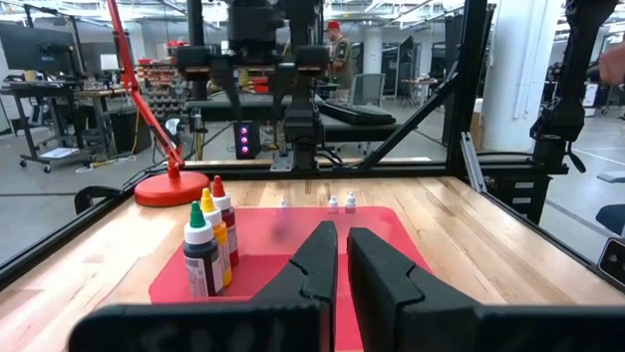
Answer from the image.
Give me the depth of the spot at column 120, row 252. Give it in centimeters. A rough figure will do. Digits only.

50

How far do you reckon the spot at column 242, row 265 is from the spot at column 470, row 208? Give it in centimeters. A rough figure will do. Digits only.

44

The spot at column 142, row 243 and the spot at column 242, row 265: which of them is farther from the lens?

spot at column 142, row 243

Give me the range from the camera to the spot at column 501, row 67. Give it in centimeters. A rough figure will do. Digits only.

346

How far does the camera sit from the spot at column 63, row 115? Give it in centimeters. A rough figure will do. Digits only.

369

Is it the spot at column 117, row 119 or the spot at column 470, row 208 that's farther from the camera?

spot at column 117, row 119

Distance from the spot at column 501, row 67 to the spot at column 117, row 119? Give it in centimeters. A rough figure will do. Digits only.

438

